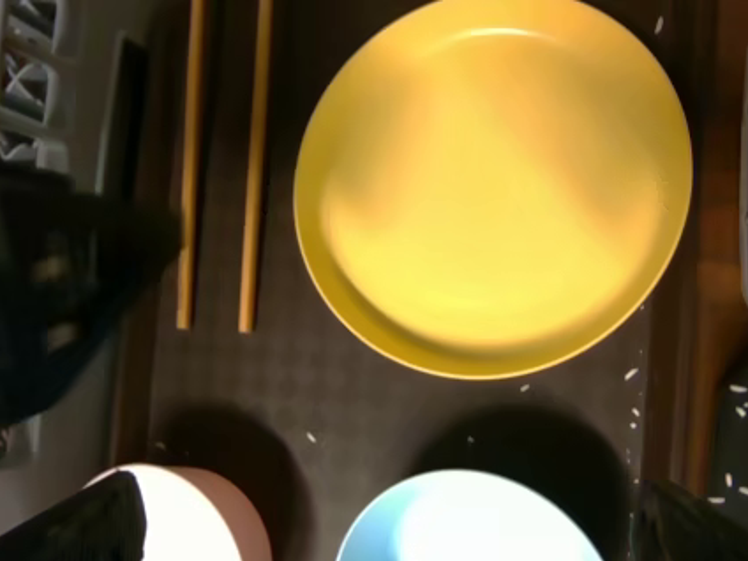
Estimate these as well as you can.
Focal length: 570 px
the on-screen vertical direction for getting the light blue bowl at pixel (466,558) to the yellow plate at pixel (494,166) is up
Horizontal side of the yellow plate at pixel (494,166) where the fingertips appear: left
To align with the gripper, the light blue bowl at pixel (466,558) must be shifted in the image frame to the left.
